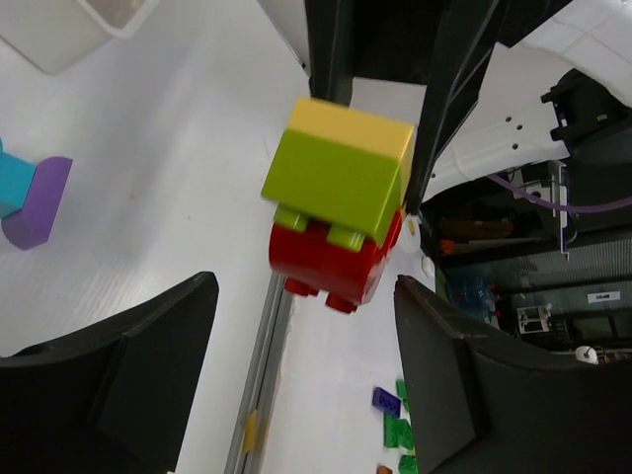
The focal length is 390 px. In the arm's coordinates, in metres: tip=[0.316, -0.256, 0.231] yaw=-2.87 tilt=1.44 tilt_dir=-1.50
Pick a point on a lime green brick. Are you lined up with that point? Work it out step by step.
Lime green brick: pixel (348, 187)
Spot straight below the gripper: (43, 341)
Error right in the picture ≈ -0.041 m, ignoring height (the point only appears right of the landing spot because of the viewpoint)
Error up in the picture ≈ 0.004 m
Picture right, in the arm's axes = (cos(yaw), sin(yaw)) = (cos(-2.87), sin(-2.87)) = (-0.963, -0.268)
Picture up, in the arm's axes = (-sin(yaw), cos(yaw)) = (0.268, -0.963)
Move = error right · picture right + error up · picture up = -0.041 · (-0.963, -0.268) + 0.004 · (0.268, -0.963) = (0.041, 0.007) m
New position = tip + move = (0.316, -0.256) + (0.041, 0.007) = (0.357, -0.249) m
Length of the move = √(0.041² + 0.007²) = 0.042 m
Lined up (within 0.02 m)? 0.042 ≥ 0.02, so no
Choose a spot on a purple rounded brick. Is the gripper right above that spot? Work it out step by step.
Purple rounded brick: pixel (27, 227)
Spot straight below the gripper: (43, 341)
Error right in the picture ≈ -0.040 m
Error up in the picture ≈ 0.061 m
Picture right, in the arm's axes = (cos(yaw), sin(yaw)) = (cos(-2.87), sin(-2.87)) = (-0.963, -0.268)
Picture up, in the arm's axes = (-sin(yaw), cos(yaw)) = (0.268, -0.963)
Move = error right · picture right + error up · picture up = -0.040 · (-0.963, -0.268) + 0.061 · (0.268, -0.963) = (0.055, -0.048) m
New position = tip + move = (0.316, -0.256) + (0.055, -0.048) = (0.371, -0.304) m
Length of the move = √(0.055² + (-0.048)²) = 0.073 m
Lined up (within 0.02 m)? 0.073 ≥ 0.02, so no
